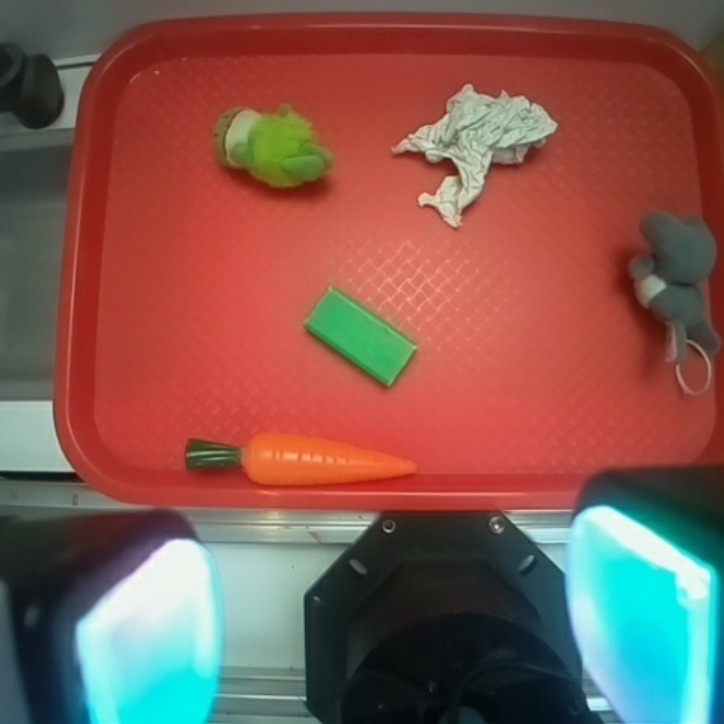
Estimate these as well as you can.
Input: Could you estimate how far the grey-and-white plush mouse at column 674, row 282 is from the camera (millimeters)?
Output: Depth: 269 mm.
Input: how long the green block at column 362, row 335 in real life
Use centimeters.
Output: I'd say 6.1 cm.
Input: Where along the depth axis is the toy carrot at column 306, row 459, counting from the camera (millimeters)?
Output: Estimated at 276 mm.
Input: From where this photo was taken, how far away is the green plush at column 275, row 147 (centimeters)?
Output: Maybe 27.1 cm.
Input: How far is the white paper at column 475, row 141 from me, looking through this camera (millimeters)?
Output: Estimated at 282 mm.
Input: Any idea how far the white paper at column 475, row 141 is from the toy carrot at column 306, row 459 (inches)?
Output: Approximately 8.1 in.
